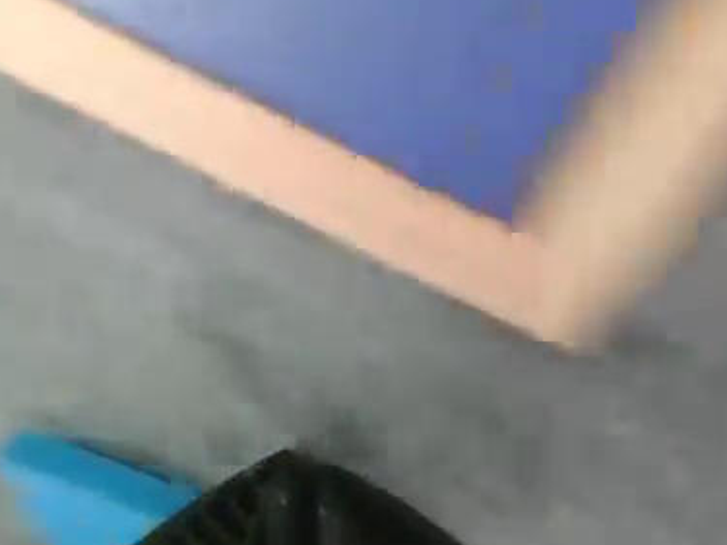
<question>farther from camera: the point at x=326, y=225 than the point at x=31, y=398? True or false?</question>
<answer>False</answer>
<question>camera to the square wooden tray at x=221, y=167 distance pls
Measure in millimetres.</question>
<answer>90</answer>
<question>Need the farther of the point at x=536, y=227 and the point at x=14, y=264 from the camera.</question>
<answer>point at x=14, y=264</answer>
<question>Please report the distance between the lens and the point at x=227, y=231. Measure in millimetres.</question>
<answer>102</answer>
<question>How far is the point at x=185, y=270 from me, looking through this camera? Measure in millimetres.</question>
<answer>105</answer>
<question>camera to the point at x=607, y=307 distance pls
Measure in millimetres.</question>
<answer>97</answer>
<question>What distance is there between the point at x=227, y=231 and the square wooden tray at x=221, y=167? Measure in millimetres.</question>
<answer>13</answer>
